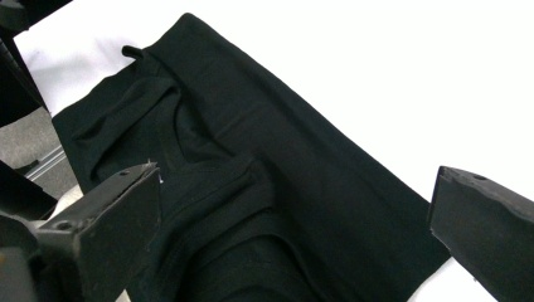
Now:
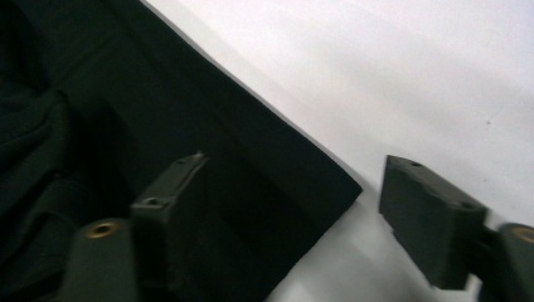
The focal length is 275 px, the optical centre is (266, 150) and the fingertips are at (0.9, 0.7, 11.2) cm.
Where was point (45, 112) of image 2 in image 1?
[248, 166]
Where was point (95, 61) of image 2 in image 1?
[250, 123]
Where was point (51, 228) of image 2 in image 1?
[256, 244]
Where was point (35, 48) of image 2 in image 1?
[196, 107]
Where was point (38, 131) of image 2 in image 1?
[243, 179]
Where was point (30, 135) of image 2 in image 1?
[238, 181]
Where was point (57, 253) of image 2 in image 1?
[269, 260]
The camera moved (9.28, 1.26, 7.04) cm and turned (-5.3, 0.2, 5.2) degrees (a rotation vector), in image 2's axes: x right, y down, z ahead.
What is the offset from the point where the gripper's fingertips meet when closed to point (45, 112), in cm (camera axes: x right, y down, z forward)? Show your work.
In image 1: (248, 166)
Lens distortion: small
Corrected for the turn = (248, 166) rotated by (5.3, -0.2, -5.2) degrees = (247, 142)
Disparity in x = 247 − 45 = 202 px
Pixels from centre = 247 − 266 = -19 px
Depth = (focal length × move right − pixels from centre × move ahead) ÷ disparity = (275 × 9.28 − (-19) × 7.04) ÷ 202 = (2552 − (-133.76)) ÷ 202 = 2685.76 ÷ 202 = 13.3 cm
Right of the camera = (x − centre x) × depth ÷ focal length = (45 − 266) × 13.3 ÷ 275 = -10.7 cm
Down from the camera = (y − centre y) × depth ÷ focal length = (112 − 150) × 13.3 ÷ 275 = -1.8 cm
From the fingertips = (right, down, depth) − fingertips = (-10.7, -1.8, 13.3) − (0.9, 0.7, 11.2) = (-11.6, -2.5, 2.1) cm
Between the fingers? no
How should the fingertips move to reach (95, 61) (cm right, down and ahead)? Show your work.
In image 1: (250, 123)
Lens distortion: small
Corrected for the turn = (250, 123) rotated by (5.3, -0.2, -5.2) degrees = (245, 99)
Disparity in x = 245 − 95 = 150 px
Pixels from centre = 245 − 266 = -21 px
Depth = (focal length × move right − pixels from centre × move ahead) ÷ disparity = (275 × 9.28 − (-21) × 7.04) ÷ 150 = (2552 − (-147.84)) ÷ 150 = 2699.84 ÷ 150 = 18.0 cm
Right of the camera ≈ -11.4 cm
Down from the camera ≈ -6.0 cm
From the fingertips = (right, down, depth) − fingertips = (-11.4, -6.0, 18.0) − (0.9, 0.7, 11.2) = (-12.3, -6.7, 6.8) cm
Between the fingers? no
